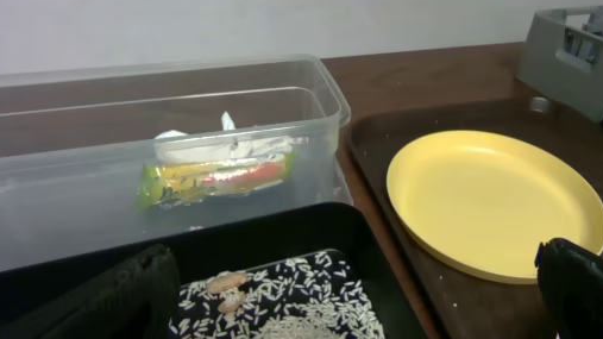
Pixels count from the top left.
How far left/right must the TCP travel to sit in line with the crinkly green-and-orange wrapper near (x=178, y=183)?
Should be 0.118 metres left.
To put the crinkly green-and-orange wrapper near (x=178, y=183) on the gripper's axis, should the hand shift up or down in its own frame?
It's down in the gripper's frame.
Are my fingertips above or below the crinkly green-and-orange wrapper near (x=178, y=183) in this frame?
The fingertips appear below the crinkly green-and-orange wrapper near (x=178, y=183) in the frame.
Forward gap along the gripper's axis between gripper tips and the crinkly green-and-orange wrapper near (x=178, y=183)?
Estimated 0.143 metres.
